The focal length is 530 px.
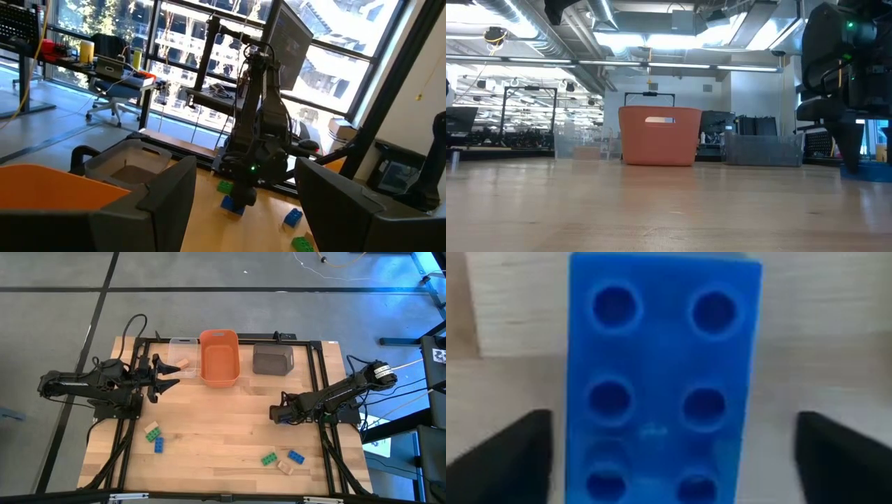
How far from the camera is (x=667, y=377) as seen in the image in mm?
89

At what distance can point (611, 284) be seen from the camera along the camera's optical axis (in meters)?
0.083

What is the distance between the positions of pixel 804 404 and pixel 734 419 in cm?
3.0

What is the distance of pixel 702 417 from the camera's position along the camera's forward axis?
0.297 feet

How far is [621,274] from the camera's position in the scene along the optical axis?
8.3cm

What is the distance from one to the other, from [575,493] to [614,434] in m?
0.013

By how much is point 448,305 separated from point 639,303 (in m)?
0.047

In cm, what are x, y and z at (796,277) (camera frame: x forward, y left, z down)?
(10.6, -2.5, -2.0)

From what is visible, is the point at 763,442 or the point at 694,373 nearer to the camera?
the point at 694,373

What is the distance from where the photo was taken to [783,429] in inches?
4.59

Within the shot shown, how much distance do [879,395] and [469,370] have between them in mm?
87

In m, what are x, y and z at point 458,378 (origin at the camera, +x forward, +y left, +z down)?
(0.111, 0.045, 0.000)

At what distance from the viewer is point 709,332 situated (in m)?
0.085

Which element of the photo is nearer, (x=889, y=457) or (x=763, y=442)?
(x=889, y=457)

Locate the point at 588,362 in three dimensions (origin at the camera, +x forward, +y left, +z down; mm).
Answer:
(88, 13, -3)

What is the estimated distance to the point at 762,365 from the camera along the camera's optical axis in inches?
4.40

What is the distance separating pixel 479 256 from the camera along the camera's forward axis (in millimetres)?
103

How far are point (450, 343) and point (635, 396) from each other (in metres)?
0.046

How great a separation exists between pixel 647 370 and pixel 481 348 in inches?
1.64

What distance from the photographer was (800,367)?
0.368 feet

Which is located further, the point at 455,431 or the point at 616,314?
the point at 455,431
